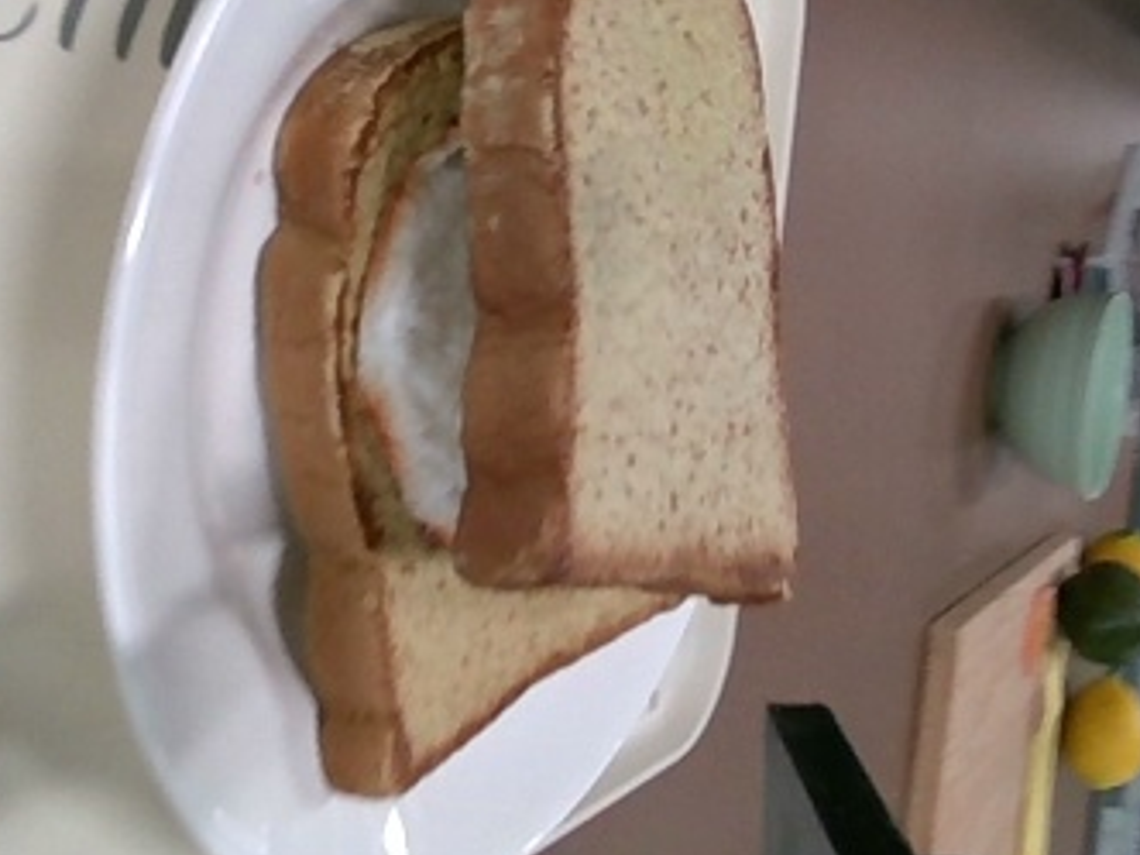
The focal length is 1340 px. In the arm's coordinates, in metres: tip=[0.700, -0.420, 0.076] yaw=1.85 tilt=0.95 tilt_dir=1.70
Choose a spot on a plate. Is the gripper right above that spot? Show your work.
Plate: at (190, 561)
Going straight down, the gripper lands at: (129, 631)
Gap right in the picture: about 0.022 m
Gap up in the picture: about -0.001 m
Picture right, in the arm's axes = (cos(yaw), sin(yaw)) = (cos(1.85), sin(1.85)) = (-0.276, 0.961)
Picture up, in the arm's axes = (-sin(yaw), cos(yaw)) = (-0.961, -0.276)
Move = gap right * picture right + gap up * picture up = 0.022 * (-0.276, 0.961) + (-0.001) * (-0.961, -0.276) = (-0.005, 0.021) m
Target = tip + move = (0.700, -0.420) + (-0.005, 0.021) = (0.695, -0.399) m
Length of the move = sqrt((-0.005)^2 + 0.021^2) = 0.022 m
Lined up (within 0.02 m)? 0.022 >= 0.02, so no
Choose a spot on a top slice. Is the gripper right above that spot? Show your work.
Top slice: at (654, 252)
Going straight down, the gripper lands at: (129, 631)
Gap right in the picture: about 0.106 m
Gap up in the picture: about 0.038 m
Picture right, in the arm's axes = (cos(yaw), sin(yaw)) = (cos(1.85), sin(1.85)) = (-0.276, 0.961)
Picture up, in the arm's axes = (-sin(yaw), cos(yaw)) = (-0.961, -0.276)
Move = gap right * picture right + gap up * picture up = 0.106 * (-0.276, 0.961) + 0.038 * (-0.961, -0.276) = (-0.066, 0.091) m
Target = tip + move = (0.700, -0.420) + (-0.066, 0.091) = (0.634, -0.329) m
Length of the move = sqrt((-0.066)^2 + 0.091^2) = 0.112 m
Lined up (within 0.02 m)? 0.112 >= 0.02, so no
